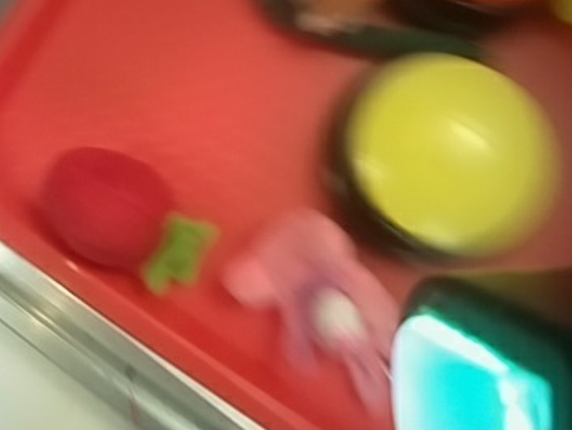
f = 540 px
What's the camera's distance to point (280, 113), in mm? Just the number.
234

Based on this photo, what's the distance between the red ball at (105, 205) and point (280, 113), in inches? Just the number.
3.4

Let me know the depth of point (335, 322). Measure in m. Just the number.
0.202

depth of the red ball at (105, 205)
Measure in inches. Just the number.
7.7

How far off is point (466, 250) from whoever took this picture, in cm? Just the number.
21.3

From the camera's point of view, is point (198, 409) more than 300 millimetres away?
no

